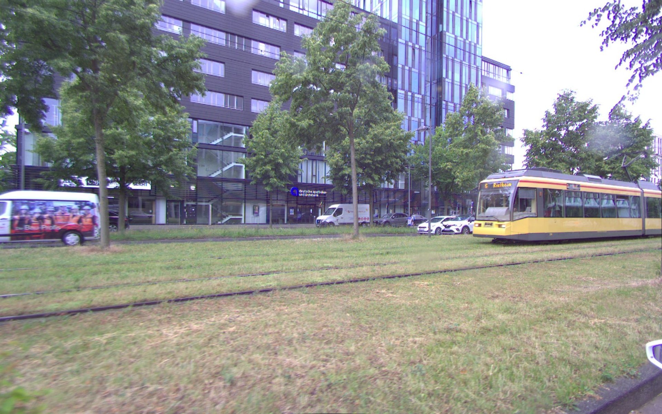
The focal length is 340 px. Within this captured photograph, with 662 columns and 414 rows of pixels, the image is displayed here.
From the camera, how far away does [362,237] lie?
53.9 feet

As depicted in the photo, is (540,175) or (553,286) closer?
(553,286)

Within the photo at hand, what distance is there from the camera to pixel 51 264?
7.82 metres

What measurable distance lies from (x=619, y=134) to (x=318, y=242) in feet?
105

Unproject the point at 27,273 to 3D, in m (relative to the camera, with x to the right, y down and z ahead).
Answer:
(-6.20, 1.24, 6.87)

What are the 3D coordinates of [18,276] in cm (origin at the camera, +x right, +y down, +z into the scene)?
(-596, 121, 643)

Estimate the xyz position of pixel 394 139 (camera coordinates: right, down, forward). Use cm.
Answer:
(499, -555, 2794)

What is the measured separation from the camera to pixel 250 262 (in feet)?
28.0

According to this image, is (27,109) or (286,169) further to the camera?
(286,169)

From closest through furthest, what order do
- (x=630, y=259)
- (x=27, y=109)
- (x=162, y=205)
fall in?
(x=630, y=259), (x=27, y=109), (x=162, y=205)

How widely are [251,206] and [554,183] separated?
3090 centimetres

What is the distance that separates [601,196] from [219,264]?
19841mm

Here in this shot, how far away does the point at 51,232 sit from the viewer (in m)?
14.3

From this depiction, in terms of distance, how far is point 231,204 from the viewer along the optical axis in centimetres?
4118

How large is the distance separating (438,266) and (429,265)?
0.79 feet

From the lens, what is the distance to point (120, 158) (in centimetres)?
1805

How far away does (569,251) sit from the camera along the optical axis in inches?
462

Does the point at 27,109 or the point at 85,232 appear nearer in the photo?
the point at 27,109

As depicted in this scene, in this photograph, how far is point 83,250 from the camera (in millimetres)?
10711

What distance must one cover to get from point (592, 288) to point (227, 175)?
1429 inches

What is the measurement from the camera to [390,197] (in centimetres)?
5032

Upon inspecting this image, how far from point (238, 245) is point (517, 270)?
9.18 m

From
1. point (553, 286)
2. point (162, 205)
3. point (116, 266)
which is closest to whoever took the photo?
point (553, 286)
